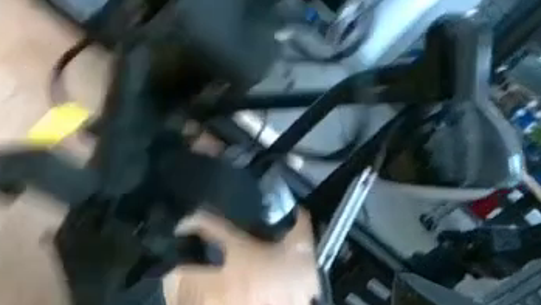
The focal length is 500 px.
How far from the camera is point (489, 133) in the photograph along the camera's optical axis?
1.493 feet

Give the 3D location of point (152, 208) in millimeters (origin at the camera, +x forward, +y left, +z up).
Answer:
(281, 68, -32)

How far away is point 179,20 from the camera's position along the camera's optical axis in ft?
0.844

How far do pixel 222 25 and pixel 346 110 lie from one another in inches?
13.57

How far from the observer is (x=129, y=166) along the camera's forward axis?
27.3 centimetres

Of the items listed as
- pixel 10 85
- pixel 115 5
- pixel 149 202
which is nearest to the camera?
pixel 149 202

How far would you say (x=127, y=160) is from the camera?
274mm

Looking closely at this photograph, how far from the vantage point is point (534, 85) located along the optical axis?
5.219 metres

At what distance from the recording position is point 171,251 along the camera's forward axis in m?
0.298

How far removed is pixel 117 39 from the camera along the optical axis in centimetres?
60.9

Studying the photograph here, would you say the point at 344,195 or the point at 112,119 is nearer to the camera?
the point at 112,119

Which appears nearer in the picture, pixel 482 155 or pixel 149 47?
pixel 149 47

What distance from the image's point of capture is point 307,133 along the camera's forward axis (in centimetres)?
59.8

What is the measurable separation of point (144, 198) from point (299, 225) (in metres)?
0.413

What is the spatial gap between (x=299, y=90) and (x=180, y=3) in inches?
15.43

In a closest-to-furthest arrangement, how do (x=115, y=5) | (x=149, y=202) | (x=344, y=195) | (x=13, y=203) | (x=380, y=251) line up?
(x=149, y=202) < (x=13, y=203) < (x=115, y=5) < (x=344, y=195) < (x=380, y=251)

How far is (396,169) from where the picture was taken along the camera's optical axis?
0.475 metres

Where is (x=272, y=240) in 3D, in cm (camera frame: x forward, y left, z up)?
(56.6, -0.1, -10.1)

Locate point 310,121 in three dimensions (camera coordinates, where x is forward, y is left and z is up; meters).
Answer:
(0.586, -0.044, 0.034)

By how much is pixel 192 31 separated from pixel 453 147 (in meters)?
0.285

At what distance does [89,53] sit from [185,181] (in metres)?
0.362

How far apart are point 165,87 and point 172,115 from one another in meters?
0.020

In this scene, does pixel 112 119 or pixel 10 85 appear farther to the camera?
pixel 10 85
